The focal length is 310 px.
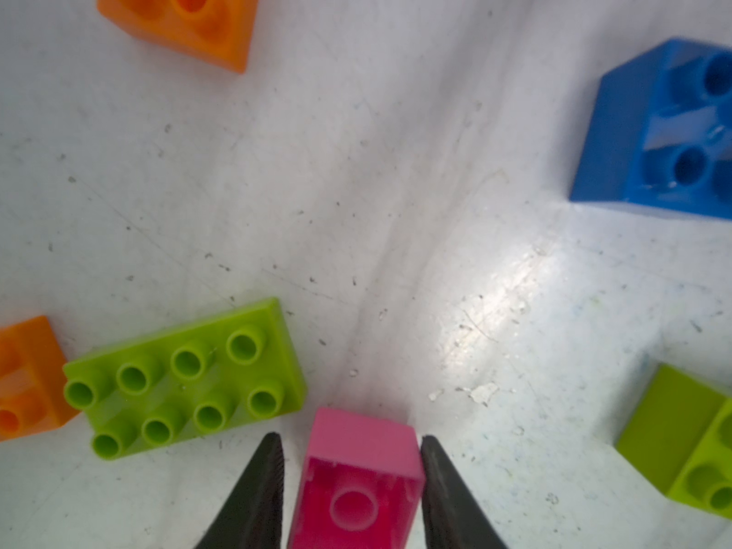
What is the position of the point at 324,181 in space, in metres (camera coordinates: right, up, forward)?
(-0.011, 0.023, 0.082)

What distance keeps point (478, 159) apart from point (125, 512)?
0.156m

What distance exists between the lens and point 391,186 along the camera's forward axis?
3.27 inches

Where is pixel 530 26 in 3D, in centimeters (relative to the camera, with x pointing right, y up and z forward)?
(3.9, 5.6, 7.6)

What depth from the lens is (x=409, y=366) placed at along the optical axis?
0.310ft

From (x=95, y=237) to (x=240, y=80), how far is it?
0.189ft

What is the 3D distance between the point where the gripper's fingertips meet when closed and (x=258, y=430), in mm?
32

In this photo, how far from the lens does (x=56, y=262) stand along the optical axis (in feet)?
0.279

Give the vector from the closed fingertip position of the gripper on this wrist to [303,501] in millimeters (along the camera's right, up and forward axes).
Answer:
(-14, -6, -14)

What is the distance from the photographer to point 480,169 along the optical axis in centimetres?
8.3

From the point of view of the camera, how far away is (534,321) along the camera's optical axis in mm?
92

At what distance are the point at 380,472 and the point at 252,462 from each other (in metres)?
0.034

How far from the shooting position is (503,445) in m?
0.101

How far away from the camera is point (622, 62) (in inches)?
3.09

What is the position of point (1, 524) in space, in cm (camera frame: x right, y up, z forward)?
(-12.8, -8.2, 10.4)

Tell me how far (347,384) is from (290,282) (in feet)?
0.113

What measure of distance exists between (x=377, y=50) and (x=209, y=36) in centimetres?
3.9

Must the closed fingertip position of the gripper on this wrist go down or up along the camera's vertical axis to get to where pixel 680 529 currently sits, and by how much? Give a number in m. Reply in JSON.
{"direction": "down", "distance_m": 0.033}

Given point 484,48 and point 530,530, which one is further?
point 530,530

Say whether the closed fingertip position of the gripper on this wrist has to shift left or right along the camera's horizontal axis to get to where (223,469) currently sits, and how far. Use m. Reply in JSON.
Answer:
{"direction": "left", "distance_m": 0.044}

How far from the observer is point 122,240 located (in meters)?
0.084

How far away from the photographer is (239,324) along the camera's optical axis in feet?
0.263

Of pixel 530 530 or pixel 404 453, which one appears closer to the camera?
pixel 404 453

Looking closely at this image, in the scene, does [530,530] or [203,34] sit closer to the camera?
[203,34]

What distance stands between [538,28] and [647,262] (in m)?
0.066
